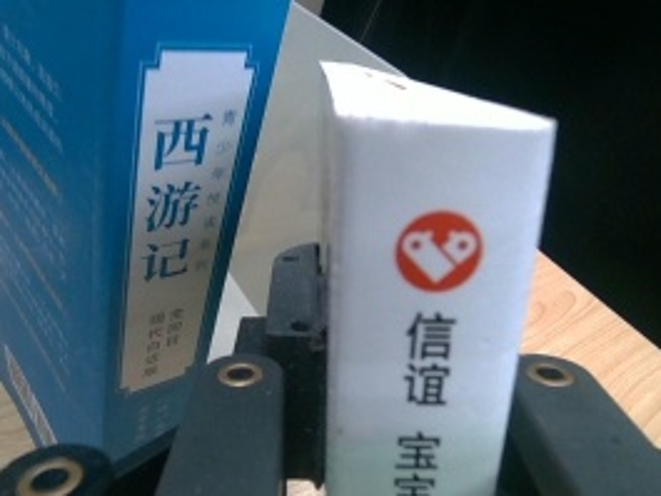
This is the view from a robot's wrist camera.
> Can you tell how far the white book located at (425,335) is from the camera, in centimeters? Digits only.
5.6
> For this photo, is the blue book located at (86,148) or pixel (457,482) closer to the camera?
pixel (457,482)
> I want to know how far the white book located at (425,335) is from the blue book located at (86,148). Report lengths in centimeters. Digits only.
6.9
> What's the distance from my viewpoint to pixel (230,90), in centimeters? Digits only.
9.2
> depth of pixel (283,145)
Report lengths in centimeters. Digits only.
28.0
